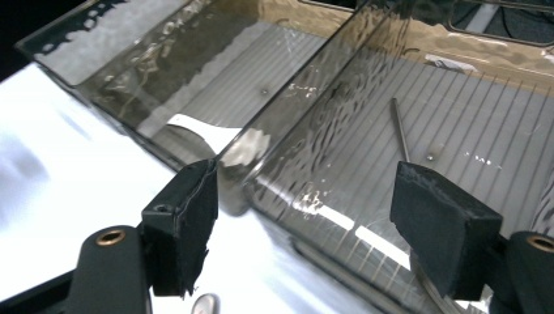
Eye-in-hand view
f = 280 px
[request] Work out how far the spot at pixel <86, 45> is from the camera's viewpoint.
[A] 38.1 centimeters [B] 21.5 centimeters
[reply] A
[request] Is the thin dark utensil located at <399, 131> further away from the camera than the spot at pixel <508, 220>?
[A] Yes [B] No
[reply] A
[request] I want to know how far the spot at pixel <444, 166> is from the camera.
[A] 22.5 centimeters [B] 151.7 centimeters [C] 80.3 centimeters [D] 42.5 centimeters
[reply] A
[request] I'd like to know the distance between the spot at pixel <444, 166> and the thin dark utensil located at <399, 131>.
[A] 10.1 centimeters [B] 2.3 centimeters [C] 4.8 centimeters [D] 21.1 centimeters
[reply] C
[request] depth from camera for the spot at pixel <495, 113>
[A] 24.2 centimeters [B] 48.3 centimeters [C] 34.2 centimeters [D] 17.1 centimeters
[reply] A
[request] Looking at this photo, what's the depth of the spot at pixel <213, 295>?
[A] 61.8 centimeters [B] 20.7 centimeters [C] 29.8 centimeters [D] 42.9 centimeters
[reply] B
